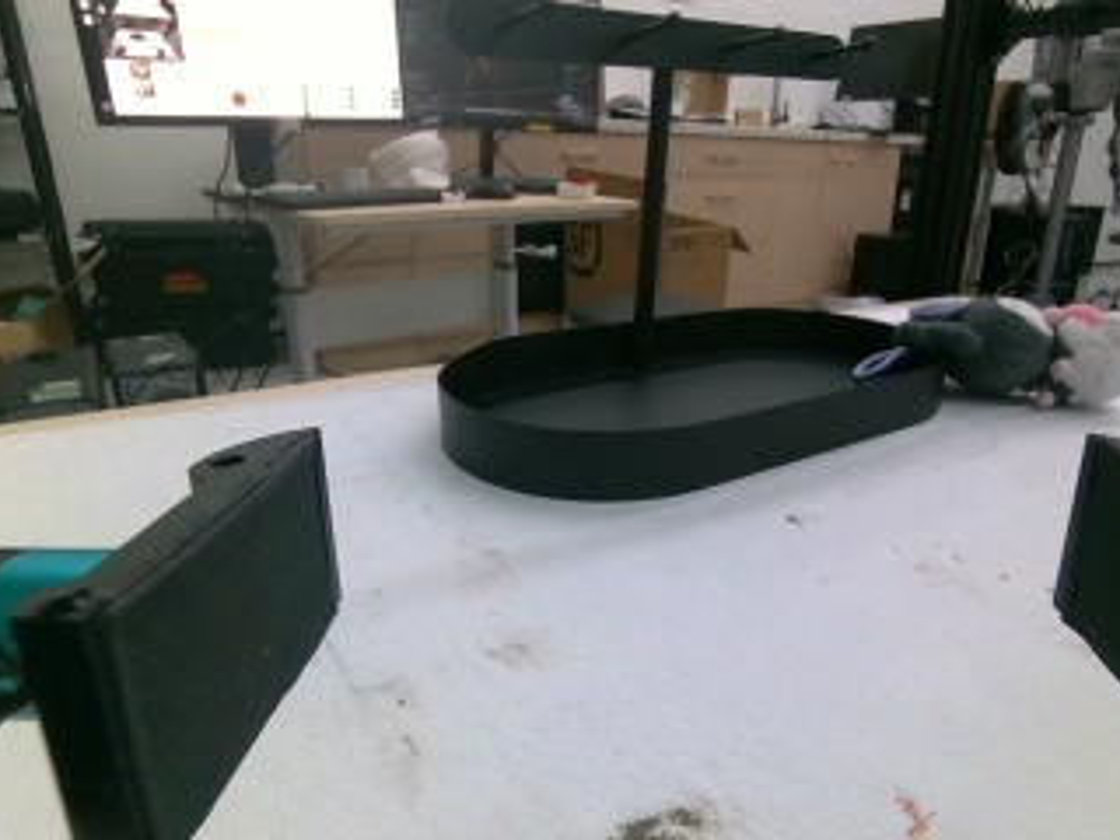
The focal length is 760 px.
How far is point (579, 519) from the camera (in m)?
0.290
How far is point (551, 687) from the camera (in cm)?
20.2
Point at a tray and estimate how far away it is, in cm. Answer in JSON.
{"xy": [617, 411], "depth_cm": 40.4}
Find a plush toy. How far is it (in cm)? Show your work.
Location: (1055, 355)
Edges: (997, 393), (1006, 298)
Size in the image = √((1006 - 997)² + (393 - 298)²) = 95 px
True size ≈ 5.3 cm
Distance from the camera = focal length · true size / size in the image = 760 · 5.3 / 95 = 42.4 cm
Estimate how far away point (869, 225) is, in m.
3.547
